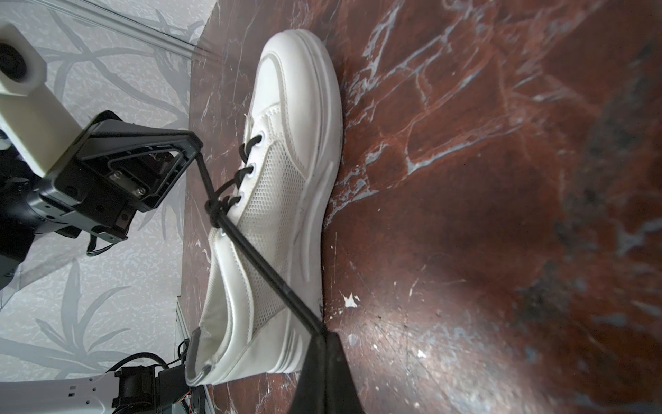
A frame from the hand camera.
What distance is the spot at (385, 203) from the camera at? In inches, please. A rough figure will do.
roughly 6 inches
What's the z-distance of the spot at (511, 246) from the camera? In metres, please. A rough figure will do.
roughly 0.09 metres
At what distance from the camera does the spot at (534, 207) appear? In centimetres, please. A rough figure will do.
roughly 9 centimetres
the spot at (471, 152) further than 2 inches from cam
yes
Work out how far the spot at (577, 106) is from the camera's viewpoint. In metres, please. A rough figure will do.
roughly 0.08 metres
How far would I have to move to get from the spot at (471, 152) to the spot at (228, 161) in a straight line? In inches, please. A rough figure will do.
roughly 14 inches
